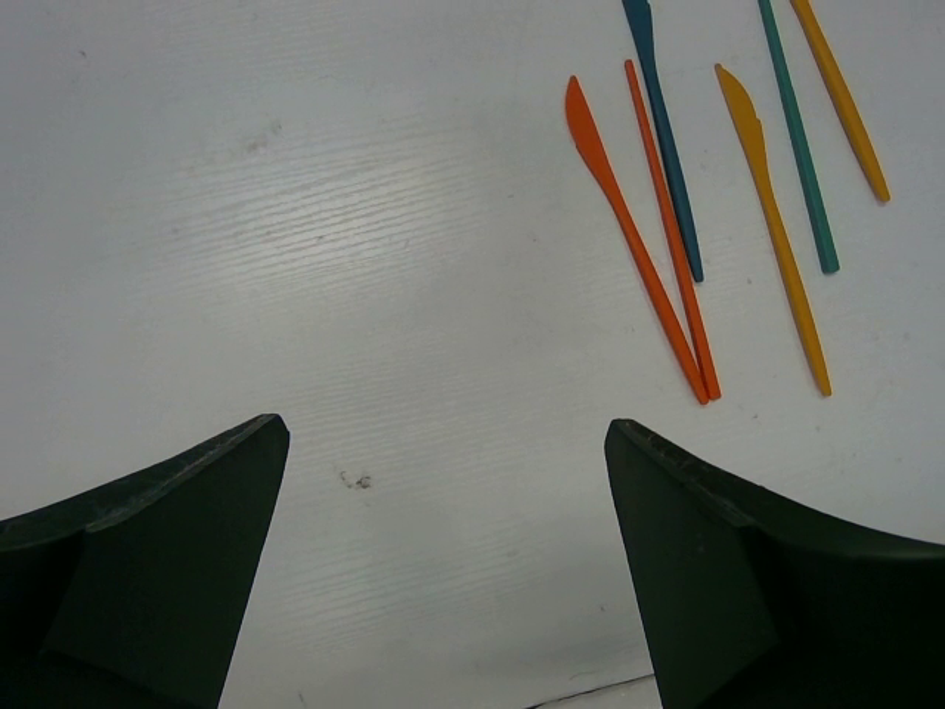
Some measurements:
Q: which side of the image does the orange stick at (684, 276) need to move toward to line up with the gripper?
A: Left.
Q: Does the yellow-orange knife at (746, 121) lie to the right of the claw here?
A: Yes.
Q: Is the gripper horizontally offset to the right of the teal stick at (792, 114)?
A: No.
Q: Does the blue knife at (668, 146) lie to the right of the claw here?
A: Yes.
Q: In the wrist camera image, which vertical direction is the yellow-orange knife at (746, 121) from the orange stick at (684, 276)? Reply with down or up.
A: Up.
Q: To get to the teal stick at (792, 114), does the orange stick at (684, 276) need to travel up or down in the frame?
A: Up.
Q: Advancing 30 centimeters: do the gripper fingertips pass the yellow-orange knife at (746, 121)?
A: Yes.
